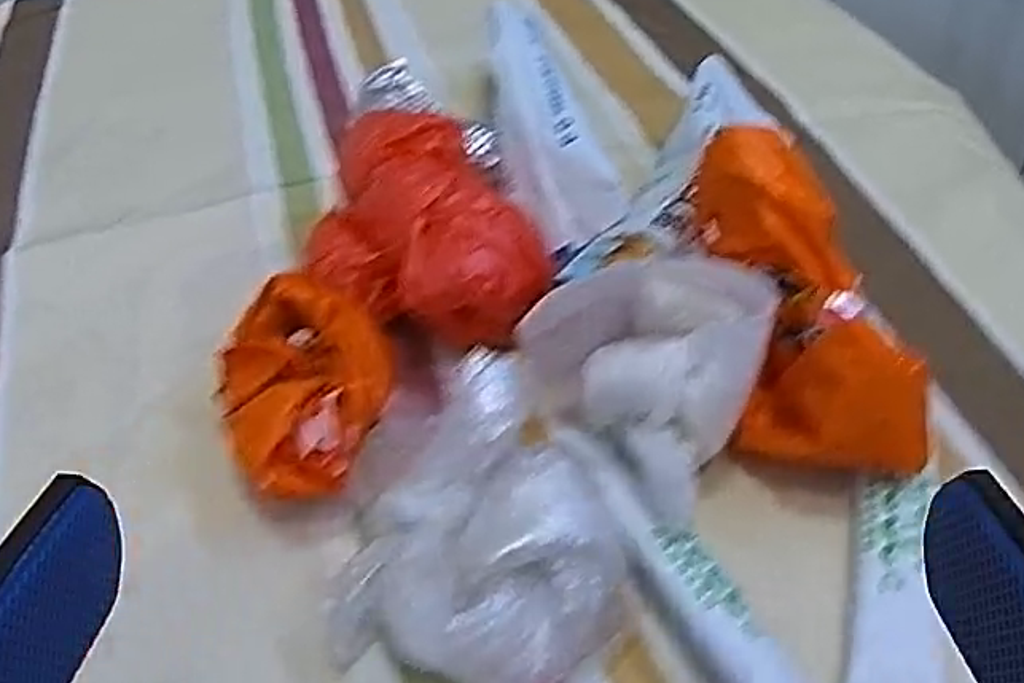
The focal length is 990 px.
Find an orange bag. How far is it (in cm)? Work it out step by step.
Location: (304, 359)
Opposite edges: (221, 350), (369, 427)
Size in the image = sqrt((369 - 221)**2 + (427 - 350)**2) = 167 px
True size ~ 4.0 cm
Distance = focal length * true size / size in the image = 990 * 4.0 / 167 = 23.7 cm
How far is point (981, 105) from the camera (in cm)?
71.0
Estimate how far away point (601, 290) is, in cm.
21.9
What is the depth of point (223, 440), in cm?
24.0
